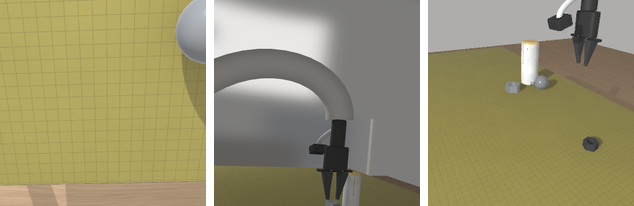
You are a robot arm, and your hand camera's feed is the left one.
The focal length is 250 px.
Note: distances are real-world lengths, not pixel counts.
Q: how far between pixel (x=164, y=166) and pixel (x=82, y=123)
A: 8.1 cm
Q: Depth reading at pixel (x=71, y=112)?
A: 19.9 cm
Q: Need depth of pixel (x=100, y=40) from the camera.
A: 18.3 cm
